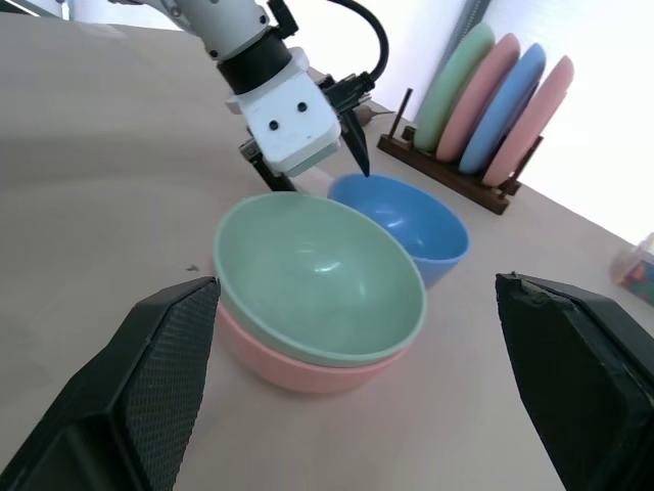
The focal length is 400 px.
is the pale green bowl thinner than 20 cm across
Yes.
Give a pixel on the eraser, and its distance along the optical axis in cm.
I can't answer that: there isn't an eraser in the photo.
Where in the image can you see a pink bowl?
306,370
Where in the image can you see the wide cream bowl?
This image doesn't seem to have a wide cream bowl in it.
